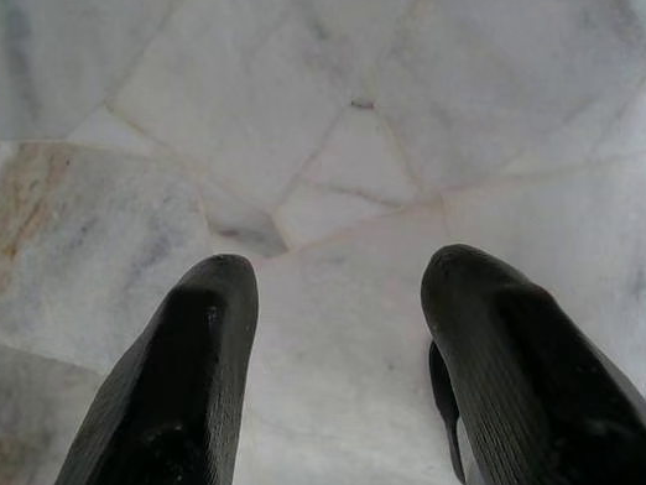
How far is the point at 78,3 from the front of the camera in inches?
32.64

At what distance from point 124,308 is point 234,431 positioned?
721 millimetres

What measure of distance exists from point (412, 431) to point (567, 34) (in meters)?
0.58

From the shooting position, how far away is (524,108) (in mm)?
692

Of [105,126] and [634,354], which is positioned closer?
[634,354]

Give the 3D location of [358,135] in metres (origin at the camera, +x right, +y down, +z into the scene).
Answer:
(0.049, -0.152, 0.713)

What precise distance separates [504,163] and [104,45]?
656mm

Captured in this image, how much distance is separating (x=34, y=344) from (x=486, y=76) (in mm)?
777

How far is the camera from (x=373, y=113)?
2.342ft

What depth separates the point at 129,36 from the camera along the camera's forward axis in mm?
804

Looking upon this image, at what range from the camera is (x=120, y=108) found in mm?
782

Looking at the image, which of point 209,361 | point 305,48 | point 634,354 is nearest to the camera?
point 209,361

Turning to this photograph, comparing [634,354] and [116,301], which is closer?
[634,354]

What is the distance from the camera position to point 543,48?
69.8 cm

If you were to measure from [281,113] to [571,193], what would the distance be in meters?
0.41

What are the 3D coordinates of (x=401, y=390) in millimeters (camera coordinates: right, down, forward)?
(103, 195, 674)

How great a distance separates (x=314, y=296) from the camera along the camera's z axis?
2.291 feet

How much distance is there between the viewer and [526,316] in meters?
0.07

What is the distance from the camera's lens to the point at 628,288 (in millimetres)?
658

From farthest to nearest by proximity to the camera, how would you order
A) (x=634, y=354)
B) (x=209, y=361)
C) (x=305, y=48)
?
(x=305, y=48), (x=634, y=354), (x=209, y=361)

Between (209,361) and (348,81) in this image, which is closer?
(209,361)

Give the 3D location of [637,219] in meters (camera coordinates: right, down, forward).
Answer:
(0.407, -0.030, 0.664)

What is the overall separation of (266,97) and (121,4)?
319 millimetres
